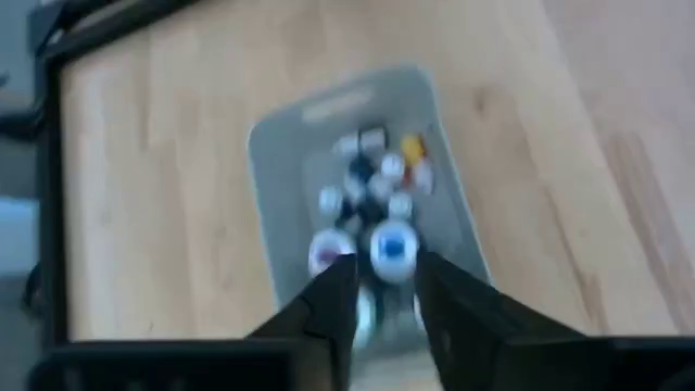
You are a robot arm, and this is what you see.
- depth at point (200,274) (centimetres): 33.8
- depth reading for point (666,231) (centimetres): 23.9
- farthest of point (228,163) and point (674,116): point (228,163)
